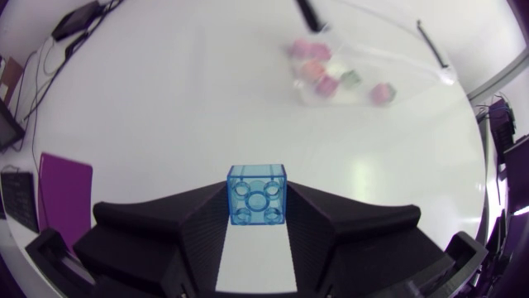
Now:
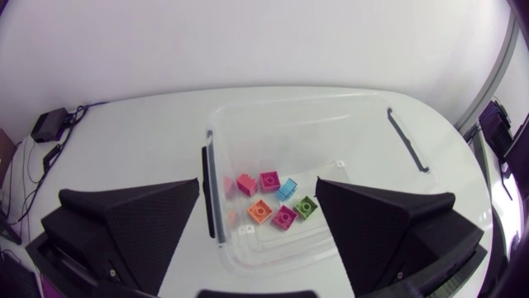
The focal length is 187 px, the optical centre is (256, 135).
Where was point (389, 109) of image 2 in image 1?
[419, 21]
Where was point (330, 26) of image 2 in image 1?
out of view
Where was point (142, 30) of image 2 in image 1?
out of view
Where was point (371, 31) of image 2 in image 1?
out of view
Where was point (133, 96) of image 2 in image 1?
out of view
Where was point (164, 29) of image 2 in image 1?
out of view
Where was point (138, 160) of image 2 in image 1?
[188, 23]
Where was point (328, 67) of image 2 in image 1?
out of view
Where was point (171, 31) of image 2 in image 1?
out of view
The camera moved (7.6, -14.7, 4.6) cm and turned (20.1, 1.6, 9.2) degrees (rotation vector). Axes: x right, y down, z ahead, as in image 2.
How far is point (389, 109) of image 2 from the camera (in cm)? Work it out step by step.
In image 1: (419, 21)
Lens distortion: too large to triangulate
Depth: about 24.9 cm
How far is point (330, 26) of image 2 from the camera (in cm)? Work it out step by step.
In image 1: out of view, so can't triangulate
Depth: about 39.5 cm
